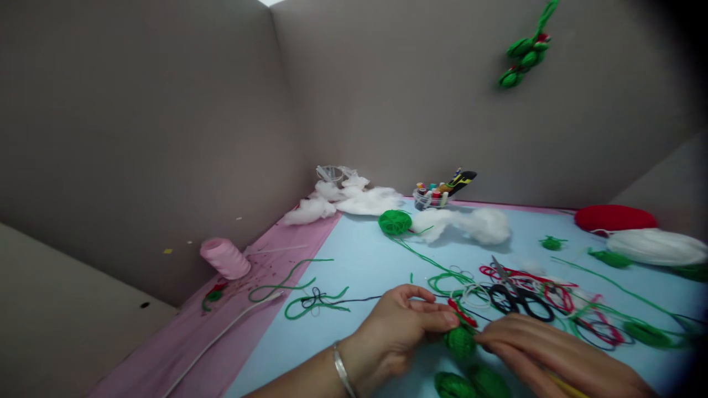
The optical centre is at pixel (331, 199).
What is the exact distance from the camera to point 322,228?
46.2 cm

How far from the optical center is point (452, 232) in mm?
403

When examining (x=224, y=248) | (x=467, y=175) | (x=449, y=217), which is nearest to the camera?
(x=224, y=248)

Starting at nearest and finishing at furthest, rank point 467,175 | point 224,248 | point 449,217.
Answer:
point 224,248 → point 449,217 → point 467,175

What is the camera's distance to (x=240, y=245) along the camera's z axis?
419mm

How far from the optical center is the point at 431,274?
313 mm

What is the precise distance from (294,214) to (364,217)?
0.638ft

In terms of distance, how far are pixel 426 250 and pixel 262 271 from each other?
34.0 centimetres

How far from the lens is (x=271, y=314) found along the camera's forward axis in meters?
0.271

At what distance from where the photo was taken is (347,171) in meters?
0.529

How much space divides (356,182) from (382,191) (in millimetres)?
83

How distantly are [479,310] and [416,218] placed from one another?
0.724ft

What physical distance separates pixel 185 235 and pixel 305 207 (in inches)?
11.75

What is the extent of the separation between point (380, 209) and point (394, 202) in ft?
0.251

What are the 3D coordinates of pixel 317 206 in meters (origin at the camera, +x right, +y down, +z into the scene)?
(-0.037, 0.026, 0.459)

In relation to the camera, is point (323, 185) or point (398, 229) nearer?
point (398, 229)

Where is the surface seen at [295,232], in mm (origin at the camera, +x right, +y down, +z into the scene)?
(-94, 117, 454)

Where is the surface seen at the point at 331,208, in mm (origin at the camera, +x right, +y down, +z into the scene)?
(0, 35, 483)

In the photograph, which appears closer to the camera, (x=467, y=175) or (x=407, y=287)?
(x=407, y=287)

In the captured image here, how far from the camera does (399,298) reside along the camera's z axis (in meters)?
0.220

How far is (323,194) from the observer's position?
1.679 ft

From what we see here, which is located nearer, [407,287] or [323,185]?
[407,287]

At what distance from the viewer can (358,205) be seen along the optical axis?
1.596 feet
